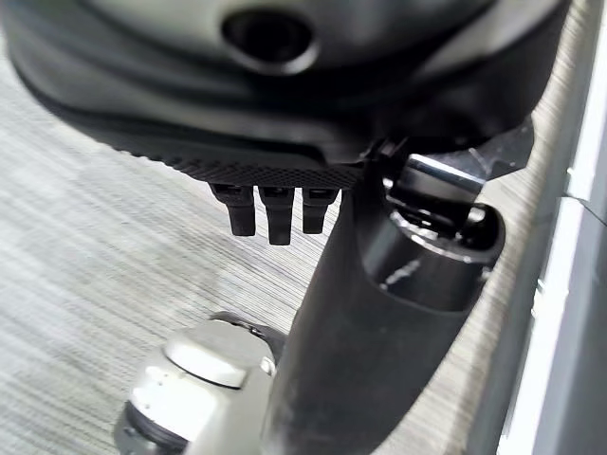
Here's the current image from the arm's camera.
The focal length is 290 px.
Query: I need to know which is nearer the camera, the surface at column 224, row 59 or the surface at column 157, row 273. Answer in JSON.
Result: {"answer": "surface at column 224, row 59"}
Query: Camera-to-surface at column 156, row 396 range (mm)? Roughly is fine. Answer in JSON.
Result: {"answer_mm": 195}
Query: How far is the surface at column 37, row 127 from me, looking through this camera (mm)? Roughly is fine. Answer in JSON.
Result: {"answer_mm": 521}
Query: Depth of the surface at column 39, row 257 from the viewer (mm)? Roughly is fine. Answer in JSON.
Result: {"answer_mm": 481}
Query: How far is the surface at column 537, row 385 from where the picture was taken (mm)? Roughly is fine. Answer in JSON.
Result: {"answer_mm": 512}
